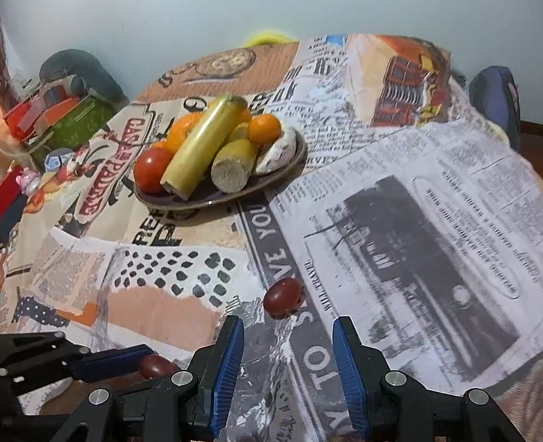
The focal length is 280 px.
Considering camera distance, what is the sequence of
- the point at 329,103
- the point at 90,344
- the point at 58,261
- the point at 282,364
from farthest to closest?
the point at 329,103 → the point at 58,261 → the point at 90,344 → the point at 282,364

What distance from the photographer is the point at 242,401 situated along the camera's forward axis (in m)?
0.142

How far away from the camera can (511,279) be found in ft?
0.470

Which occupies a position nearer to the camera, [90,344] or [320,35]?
[90,344]

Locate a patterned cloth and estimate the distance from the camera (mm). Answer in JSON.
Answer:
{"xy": [432, 237], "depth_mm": 187}

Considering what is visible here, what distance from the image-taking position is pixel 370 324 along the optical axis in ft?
0.517

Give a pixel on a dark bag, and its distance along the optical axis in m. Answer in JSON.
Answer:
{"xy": [496, 99], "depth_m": 0.863}

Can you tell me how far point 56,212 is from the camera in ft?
1.167

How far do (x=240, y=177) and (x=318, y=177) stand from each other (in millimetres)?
71

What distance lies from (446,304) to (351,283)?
2.64 inches

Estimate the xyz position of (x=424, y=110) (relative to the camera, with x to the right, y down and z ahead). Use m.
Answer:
(0.195, -0.150, 0.311)

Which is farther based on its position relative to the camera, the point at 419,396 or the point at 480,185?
the point at 480,185

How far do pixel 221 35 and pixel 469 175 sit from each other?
4.378 ft

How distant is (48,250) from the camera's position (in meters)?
0.292

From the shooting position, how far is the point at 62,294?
0.242 metres

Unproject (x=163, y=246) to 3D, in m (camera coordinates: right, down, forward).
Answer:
(-0.101, 0.022, 0.250)

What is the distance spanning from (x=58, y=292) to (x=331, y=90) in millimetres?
447

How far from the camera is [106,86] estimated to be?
1285 millimetres

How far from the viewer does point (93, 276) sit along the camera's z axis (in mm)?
247
